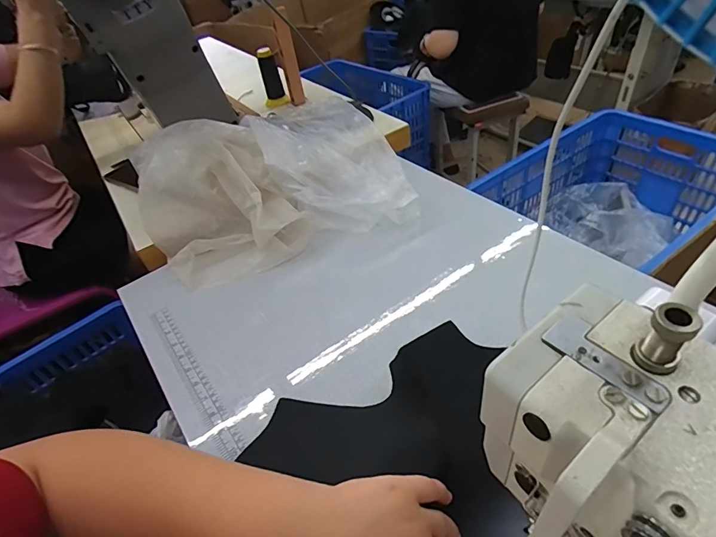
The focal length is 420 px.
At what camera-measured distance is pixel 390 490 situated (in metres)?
0.291

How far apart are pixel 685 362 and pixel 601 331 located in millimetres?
34

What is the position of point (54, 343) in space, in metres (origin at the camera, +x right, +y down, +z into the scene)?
(-0.565, 0.139, 0.776)

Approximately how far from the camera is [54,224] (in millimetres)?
967

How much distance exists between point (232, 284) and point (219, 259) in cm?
5.8

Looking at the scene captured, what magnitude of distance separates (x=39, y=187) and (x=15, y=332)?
353 mm

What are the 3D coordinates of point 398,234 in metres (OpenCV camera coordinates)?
(0.062, -0.052, 0.644)

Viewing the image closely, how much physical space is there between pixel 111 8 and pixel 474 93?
1.346m

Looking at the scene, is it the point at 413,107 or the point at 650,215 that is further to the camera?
the point at 413,107

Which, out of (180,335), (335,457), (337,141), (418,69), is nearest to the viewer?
(335,457)

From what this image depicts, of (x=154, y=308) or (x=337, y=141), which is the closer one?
(x=154, y=308)

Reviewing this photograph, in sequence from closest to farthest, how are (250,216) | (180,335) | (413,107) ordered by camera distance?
(180,335) → (250,216) → (413,107)

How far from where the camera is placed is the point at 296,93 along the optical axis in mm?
982

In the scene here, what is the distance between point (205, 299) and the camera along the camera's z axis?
0.593 meters

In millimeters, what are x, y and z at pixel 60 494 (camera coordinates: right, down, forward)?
(-195, 147, 272)

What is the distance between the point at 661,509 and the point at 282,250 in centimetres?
54.1

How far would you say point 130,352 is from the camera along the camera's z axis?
2.787 ft

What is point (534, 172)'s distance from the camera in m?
1.088

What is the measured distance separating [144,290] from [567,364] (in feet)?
1.892

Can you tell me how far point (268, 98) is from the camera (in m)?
1.027

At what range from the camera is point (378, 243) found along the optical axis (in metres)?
0.638

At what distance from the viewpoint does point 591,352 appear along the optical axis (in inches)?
7.70

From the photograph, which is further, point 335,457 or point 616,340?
point 335,457
